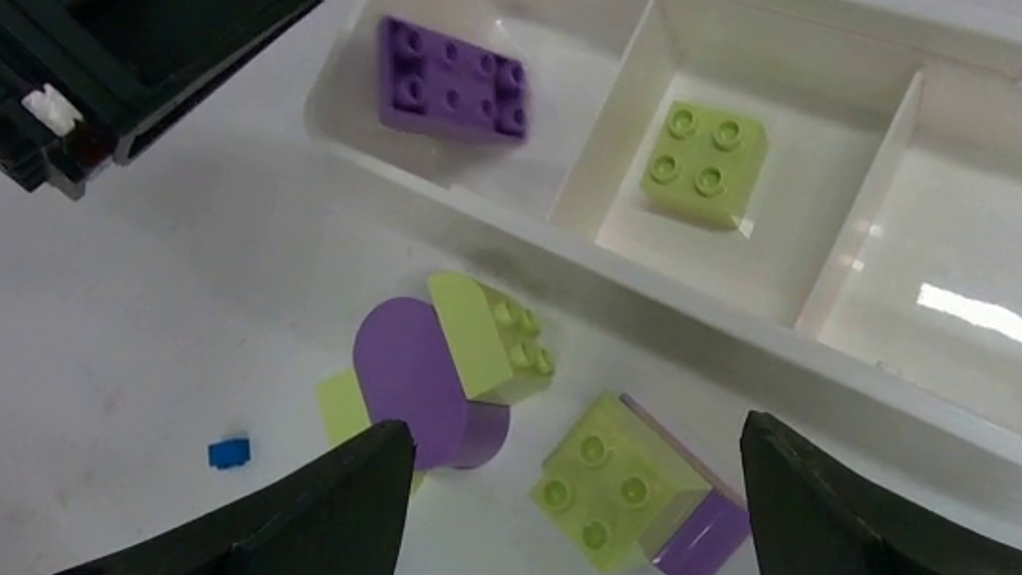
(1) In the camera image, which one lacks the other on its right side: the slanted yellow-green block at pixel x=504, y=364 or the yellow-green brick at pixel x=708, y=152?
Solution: The yellow-green brick.
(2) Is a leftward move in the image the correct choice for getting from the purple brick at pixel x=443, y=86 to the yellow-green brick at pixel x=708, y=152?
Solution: No.
